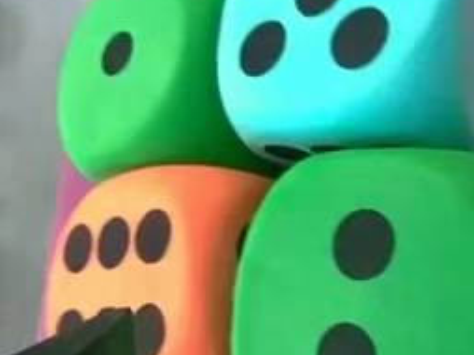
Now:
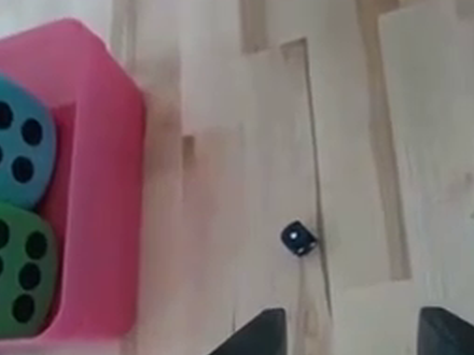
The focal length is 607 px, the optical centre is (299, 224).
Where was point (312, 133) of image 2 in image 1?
out of view
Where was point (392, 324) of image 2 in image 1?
out of view
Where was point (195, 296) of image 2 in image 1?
out of view
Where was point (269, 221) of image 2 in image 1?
out of view
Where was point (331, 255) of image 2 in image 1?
out of view
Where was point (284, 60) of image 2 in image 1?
out of view
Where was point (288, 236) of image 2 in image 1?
out of view
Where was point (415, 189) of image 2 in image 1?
out of view
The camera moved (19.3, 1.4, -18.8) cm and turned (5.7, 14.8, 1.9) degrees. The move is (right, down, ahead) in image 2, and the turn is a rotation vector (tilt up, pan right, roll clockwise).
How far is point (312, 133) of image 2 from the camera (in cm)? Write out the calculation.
In image 1: out of view, so can't triangulate
Depth ~ 34.4 cm
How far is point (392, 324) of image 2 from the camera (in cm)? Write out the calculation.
In image 1: out of view, so can't triangulate
Depth ~ 29.8 cm
